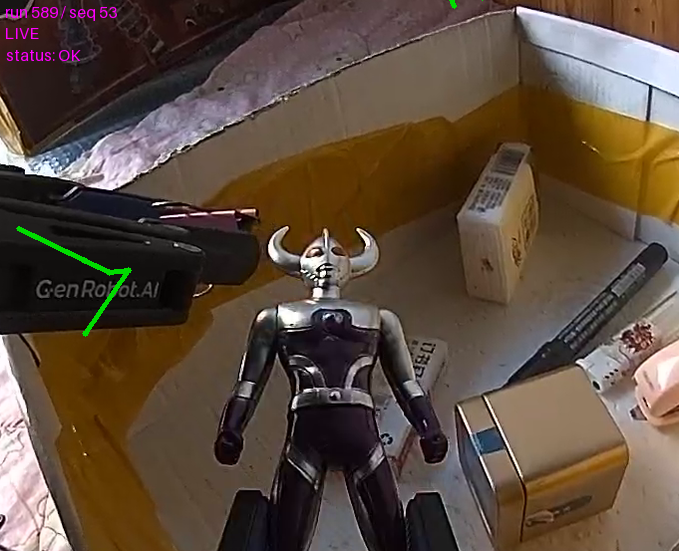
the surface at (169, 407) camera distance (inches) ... 11.5
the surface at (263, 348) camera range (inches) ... 5.3
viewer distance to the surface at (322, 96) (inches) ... 10.8
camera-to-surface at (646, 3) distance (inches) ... 20.5
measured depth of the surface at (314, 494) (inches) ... 4.5
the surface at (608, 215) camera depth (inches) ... 13.2
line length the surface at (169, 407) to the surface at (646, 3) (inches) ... 22.5
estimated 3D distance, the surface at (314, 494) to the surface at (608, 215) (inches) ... 11.3
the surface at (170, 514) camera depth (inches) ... 10.0
